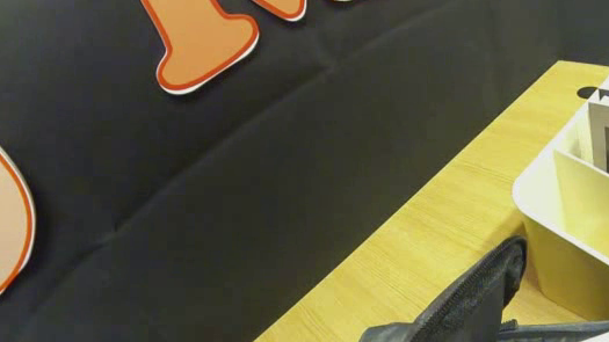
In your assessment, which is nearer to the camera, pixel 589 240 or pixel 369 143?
pixel 589 240

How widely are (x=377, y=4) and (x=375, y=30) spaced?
4.3cm

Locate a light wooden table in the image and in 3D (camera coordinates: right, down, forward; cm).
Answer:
[390,249], at (13.6, 14.4, 56.9)

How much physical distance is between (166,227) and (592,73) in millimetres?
911

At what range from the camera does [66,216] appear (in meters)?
0.35

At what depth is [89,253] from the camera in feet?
1.23

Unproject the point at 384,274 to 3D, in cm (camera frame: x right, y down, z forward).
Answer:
(12.0, 18.0, 53.7)

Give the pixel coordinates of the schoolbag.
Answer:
(477,304)

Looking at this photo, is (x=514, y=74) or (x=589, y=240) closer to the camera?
(x=589, y=240)

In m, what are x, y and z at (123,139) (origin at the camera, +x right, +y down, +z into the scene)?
(-0.193, -0.042, 0.359)

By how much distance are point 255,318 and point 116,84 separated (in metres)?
0.43

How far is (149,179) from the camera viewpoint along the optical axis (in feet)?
1.27

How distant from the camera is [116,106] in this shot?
34.5 cm

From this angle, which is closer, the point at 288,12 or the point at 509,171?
the point at 288,12

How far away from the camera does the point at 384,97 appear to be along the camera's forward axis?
0.51m

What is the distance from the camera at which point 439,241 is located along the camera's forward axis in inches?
20.84

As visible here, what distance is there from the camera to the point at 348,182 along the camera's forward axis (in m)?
0.54

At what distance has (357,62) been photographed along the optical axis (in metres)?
0.47

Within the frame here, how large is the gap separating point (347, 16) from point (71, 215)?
0.42 metres
